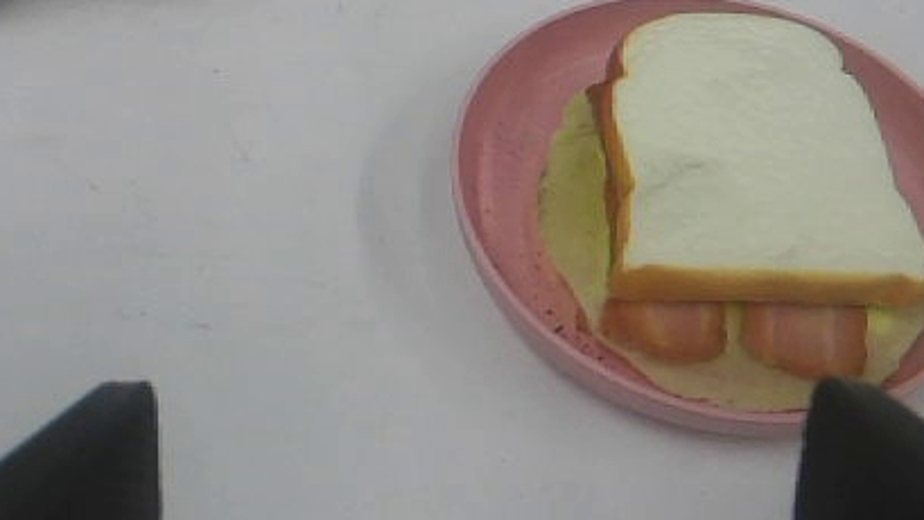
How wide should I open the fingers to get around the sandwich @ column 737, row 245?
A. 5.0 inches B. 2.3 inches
A
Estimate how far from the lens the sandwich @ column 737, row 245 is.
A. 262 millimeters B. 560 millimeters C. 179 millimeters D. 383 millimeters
D
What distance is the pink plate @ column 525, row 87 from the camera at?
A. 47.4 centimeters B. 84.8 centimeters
A
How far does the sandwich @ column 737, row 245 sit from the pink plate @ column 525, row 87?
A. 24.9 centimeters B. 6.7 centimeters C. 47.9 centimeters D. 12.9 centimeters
D
